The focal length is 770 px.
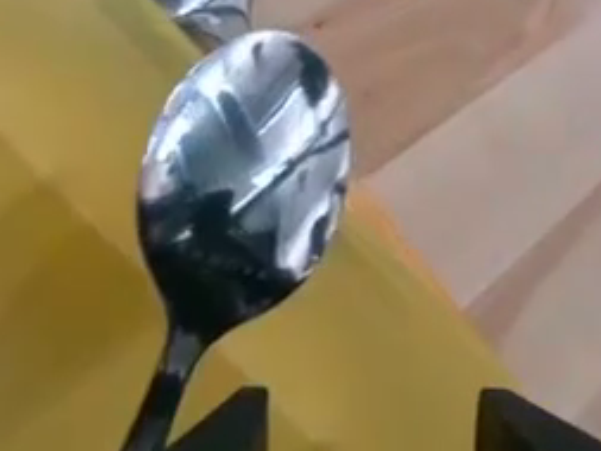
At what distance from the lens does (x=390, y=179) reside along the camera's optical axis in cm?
20.5

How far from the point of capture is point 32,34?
171 millimetres

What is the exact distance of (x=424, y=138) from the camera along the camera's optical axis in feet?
0.698

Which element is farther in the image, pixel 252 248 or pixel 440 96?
pixel 440 96

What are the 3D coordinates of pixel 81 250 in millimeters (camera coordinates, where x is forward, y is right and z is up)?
(165, -47, -6)

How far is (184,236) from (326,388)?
3.40 inches

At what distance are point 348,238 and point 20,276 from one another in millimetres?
76

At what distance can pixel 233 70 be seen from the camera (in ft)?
0.360

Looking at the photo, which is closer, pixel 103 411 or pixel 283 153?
pixel 283 153

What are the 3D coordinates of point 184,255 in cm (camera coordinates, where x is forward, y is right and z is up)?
(10.7, -1.6, -0.4)

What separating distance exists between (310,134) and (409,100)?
0.353 ft

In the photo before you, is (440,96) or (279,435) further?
(440,96)

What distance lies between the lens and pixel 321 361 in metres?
0.182

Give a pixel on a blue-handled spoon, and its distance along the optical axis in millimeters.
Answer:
(229, 231), 108 millimeters

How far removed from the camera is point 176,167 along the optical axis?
0.350 feet

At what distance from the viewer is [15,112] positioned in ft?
0.544

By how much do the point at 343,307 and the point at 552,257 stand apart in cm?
7.3

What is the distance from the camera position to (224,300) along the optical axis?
0.357ft
